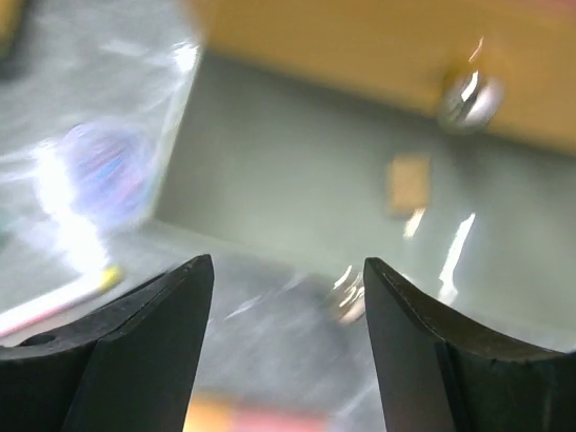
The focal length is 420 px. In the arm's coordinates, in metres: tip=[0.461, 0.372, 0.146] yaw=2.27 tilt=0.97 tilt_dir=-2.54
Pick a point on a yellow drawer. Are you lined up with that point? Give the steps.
Yellow drawer: at (380, 32)
Spot straight below the gripper: (268, 259)
Offset right in the image ≈ 0.028 m
Offset up in the image ≈ 0.077 m
Image right, in the arm's axes = (cos(yaw), sin(yaw)) = (cos(2.27), sin(2.27)) = (-0.644, 0.765)
Image up, in the arm's axes = (-sin(yaw), cos(yaw)) = (-0.765, -0.644)
Move = offset right * image right + offset up * image up = 0.028 * (-0.644, 0.765) + 0.077 * (-0.765, -0.644) = (-0.077, -0.028) m
Goal = tip + move = (0.461, 0.372) + (-0.077, -0.028) = (0.384, 0.344) m
Distance to move = sqrt((-0.077)^2 + (-0.028)^2) = 0.082 m
Lined up (within 0.02 m)? 0.082 >= 0.02, so no
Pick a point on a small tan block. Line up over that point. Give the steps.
Small tan block: at (409, 170)
Spot straight below the gripper: (268, 259)
Offset right in the image ≈ 0.096 m
Offset up in the image ≈ 0.061 m
Image right, in the arm's axes = (cos(yaw), sin(yaw)) = (cos(2.27), sin(2.27)) = (-0.644, 0.765)
Image up, in the arm's axes = (-sin(yaw), cos(yaw)) = (-0.765, -0.644)
Move = offset right * image right + offset up * image up = 0.096 * (-0.644, 0.765) + 0.061 * (-0.765, -0.644) = (-0.108, 0.034) m
Goal = tip + move = (0.461, 0.372) + (-0.108, 0.034) = (0.353, 0.406) m
Distance to move = sqrt((-0.108)^2 + 0.034^2) = 0.113 m
Lined up to begin with (within 0.02 m)? 0.113 >= 0.02, so no
